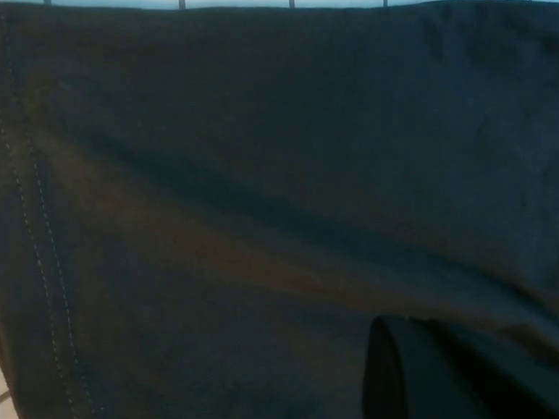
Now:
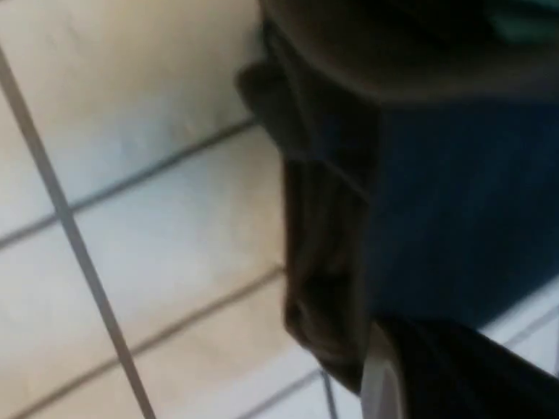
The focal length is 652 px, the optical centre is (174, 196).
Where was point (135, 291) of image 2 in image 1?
out of view
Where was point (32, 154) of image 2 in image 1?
out of view
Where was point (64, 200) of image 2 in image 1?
out of view
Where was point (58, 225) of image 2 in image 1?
out of view
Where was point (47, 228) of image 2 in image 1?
out of view
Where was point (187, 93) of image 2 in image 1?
out of view
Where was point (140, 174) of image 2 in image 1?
out of view
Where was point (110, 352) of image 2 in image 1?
out of view
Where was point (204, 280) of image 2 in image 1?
out of view
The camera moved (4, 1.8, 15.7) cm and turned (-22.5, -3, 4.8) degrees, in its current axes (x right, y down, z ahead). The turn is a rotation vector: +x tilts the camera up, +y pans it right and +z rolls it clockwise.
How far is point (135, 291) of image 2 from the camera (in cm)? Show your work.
Match in image 1: out of view, so can't triangulate
Estimated depth: about 12.2 cm
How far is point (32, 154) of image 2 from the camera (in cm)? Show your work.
Match in image 1: out of view, so can't triangulate
Estimated depth: about 10.4 cm
